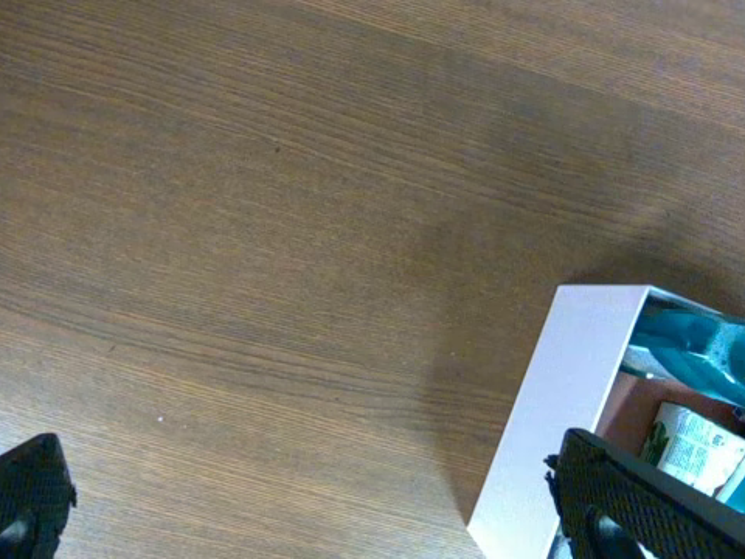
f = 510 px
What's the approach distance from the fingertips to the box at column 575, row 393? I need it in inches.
6.6 inches
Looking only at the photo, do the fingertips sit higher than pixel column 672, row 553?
yes
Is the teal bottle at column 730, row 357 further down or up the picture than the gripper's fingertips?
up
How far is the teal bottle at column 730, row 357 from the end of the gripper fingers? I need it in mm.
231 millimetres
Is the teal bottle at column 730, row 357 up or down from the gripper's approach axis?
down
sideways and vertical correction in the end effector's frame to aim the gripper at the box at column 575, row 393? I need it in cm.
15.3 centimetres to the right; 11.9 centimetres down
